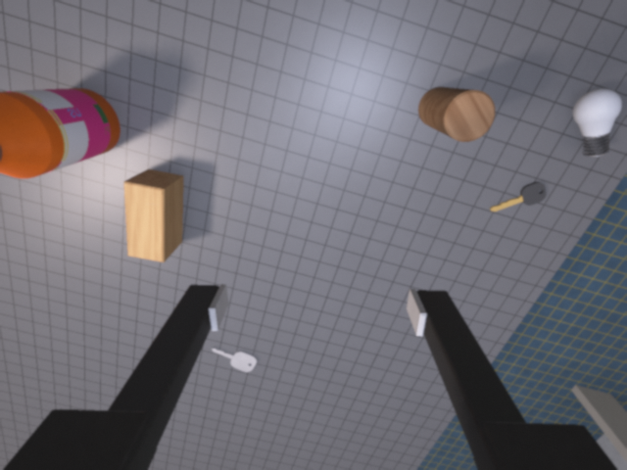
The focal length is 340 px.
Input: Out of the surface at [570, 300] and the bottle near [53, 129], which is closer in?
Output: The closer one is the bottle near [53, 129].
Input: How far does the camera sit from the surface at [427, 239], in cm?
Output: The camera is 32.5 cm from the surface at [427, 239].
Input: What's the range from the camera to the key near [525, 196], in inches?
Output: Roughly 11.8 in from the viewpoint.
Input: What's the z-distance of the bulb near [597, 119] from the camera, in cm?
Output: It's roughly 24.9 cm from the lens.
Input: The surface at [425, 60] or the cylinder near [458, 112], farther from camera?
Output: The surface at [425, 60] is more distant.
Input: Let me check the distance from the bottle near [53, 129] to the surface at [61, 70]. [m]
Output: Straight line: 0.091 m.
